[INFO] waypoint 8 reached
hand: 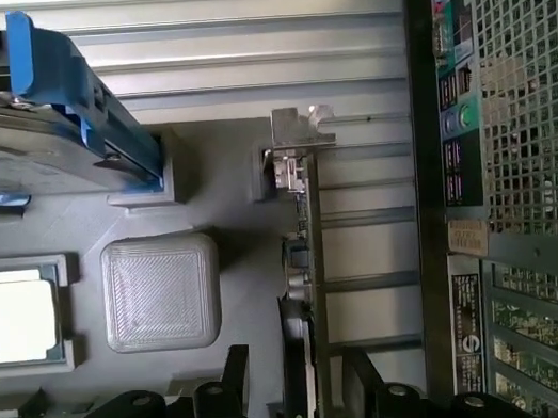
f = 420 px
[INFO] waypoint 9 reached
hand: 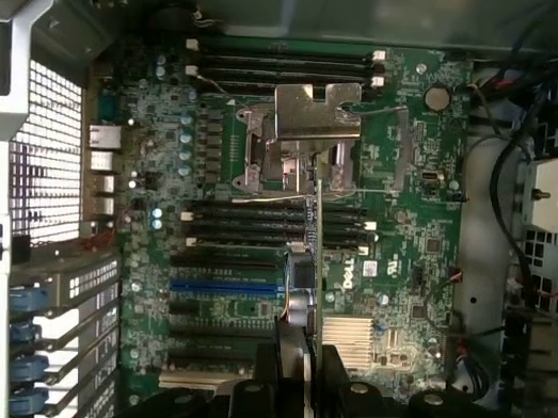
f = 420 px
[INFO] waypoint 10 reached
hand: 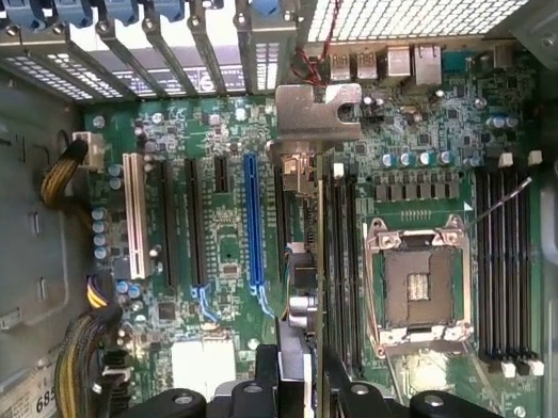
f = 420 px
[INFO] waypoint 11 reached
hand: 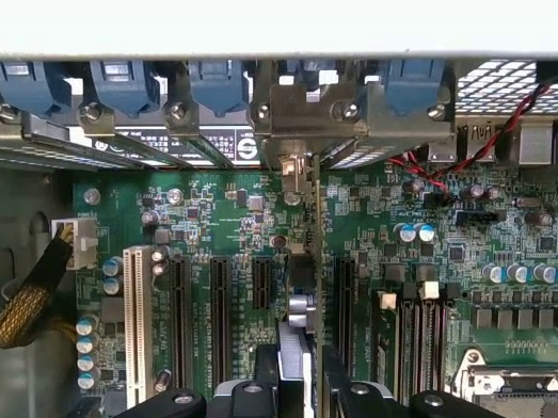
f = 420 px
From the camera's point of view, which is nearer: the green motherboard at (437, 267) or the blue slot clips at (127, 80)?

That's the blue slot clips.

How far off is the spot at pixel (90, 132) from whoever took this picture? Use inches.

The spot at pixel (90, 132) sits about 3.9in away.

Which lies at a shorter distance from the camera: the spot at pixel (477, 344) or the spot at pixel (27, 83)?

Going with the spot at pixel (27, 83).

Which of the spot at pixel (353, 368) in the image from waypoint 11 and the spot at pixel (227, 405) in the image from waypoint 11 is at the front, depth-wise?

The spot at pixel (227, 405) in the image from waypoint 11 is in front.

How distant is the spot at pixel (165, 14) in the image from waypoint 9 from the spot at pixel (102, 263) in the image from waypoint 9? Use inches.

I get 7.5in.

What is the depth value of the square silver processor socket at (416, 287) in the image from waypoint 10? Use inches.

Depth: 11.9in.

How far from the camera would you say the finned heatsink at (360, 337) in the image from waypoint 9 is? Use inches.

13.9in, roughly.

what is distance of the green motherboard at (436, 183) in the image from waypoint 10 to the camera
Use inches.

Estimated at 11.9in.

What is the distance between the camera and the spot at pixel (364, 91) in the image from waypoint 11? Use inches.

Around 3.9in.

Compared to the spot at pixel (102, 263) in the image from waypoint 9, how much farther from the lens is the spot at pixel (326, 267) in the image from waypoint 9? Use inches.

by 1.8in

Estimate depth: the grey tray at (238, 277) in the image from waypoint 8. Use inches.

The depth is 9.5in.

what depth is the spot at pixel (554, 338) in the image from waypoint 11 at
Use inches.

About 8.5in from the camera.

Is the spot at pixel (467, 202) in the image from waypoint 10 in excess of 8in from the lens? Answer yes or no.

yes

